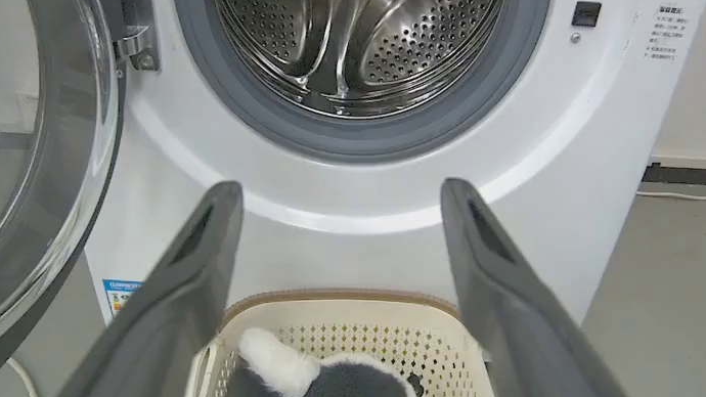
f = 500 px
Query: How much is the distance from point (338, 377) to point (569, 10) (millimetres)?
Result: 425 millimetres
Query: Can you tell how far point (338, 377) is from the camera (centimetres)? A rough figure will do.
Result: 53 centimetres
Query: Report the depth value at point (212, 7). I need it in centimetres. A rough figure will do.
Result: 45 centimetres
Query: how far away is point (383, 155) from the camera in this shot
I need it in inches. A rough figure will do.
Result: 21 inches
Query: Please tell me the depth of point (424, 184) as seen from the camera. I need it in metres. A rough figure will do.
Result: 0.54 metres
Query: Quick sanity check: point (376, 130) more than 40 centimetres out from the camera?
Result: yes
